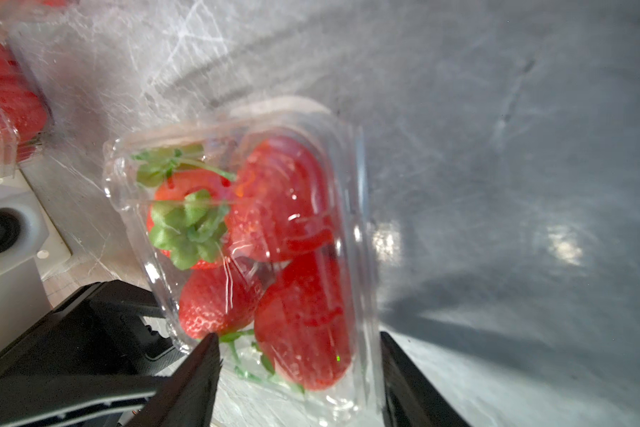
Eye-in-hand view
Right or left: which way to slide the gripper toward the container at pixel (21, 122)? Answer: Left
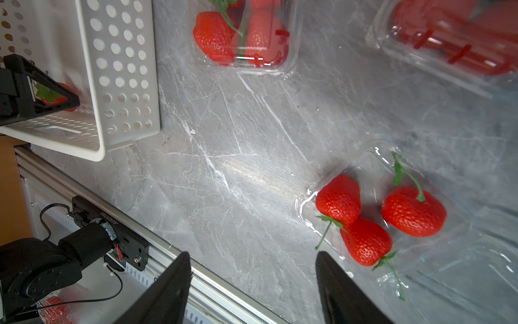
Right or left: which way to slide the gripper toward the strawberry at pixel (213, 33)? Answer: Left
